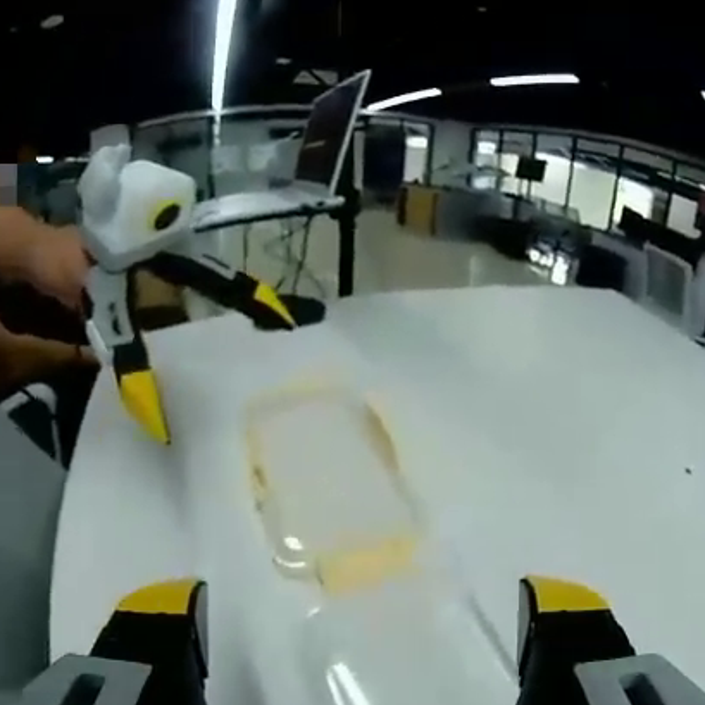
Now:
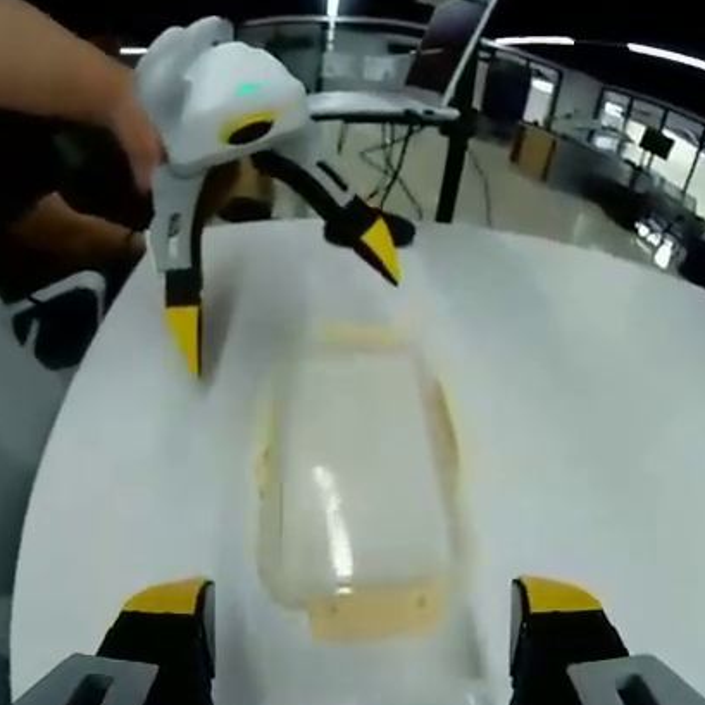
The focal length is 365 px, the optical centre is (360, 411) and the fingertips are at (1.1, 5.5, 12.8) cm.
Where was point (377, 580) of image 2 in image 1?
[360, 548]
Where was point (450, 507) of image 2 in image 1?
[404, 496]
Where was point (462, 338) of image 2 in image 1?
[381, 377]
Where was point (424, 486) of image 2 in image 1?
[378, 481]
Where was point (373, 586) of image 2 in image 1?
[358, 553]
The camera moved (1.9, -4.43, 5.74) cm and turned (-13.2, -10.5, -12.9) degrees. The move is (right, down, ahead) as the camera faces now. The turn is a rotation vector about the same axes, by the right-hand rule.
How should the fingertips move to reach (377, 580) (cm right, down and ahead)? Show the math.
Same point in image 1: (360, 548)
Lens distortion: small
Without the rotation = (360, 548) rotated by (13.2, 10.5, 12.9) degrees = (405, 464)
Parallax in y = 464 - 580 = -116 px
Pixels from centre = 464 - 411 = 53 px
Depth = (focal length · move down - pixels from centre · move ahead) / parallax = (365 · (-4.43) - 53 · 5.74) / (-116) = (-1616.95 - 304.22) / (-116) = -1921.17 / (-116) = 16.6 cm
Right of the camera ≈ 0.8 cm
Down from the camera ≈ 8.3 cm
Offset = (right, down, depth) - fingertips = (0.8, 8.3, 16.6) - (1.1, 5.5, 12.8) = (-0.3, 2.8, 3.8) cm
Between the fingers? no
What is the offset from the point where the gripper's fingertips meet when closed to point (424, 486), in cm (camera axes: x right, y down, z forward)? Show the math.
Same point in image 1: (378, 481)
Lens distortion: small
Without the rotation = (378, 481) rotated by (13.2, 10.5, 12.9) degrees = (438, 407)
Parallax in y = 407 - 486 = -79 px
Pixels from centre = 407 - 411 = -4 px
Depth = (focal length · move down - pixels from centre · move ahead) / parallax = (365 · (-4.43) - (-4) · 5.74) / (-79) = (-1616.95 - (-22.96)) / (-79) = -1593.99 / (-79) = 20.2 cm
Right of the camera ≈ 3.7 cm
Down from the camera ≈ 4.3 cm
Offset = (right, down, depth) - fingertips = (3.7, 4.3, 20.2) - (1.1, 5.5, 12.8) = (2.6, -1.2, 7.4) cm
Between the fingers? no
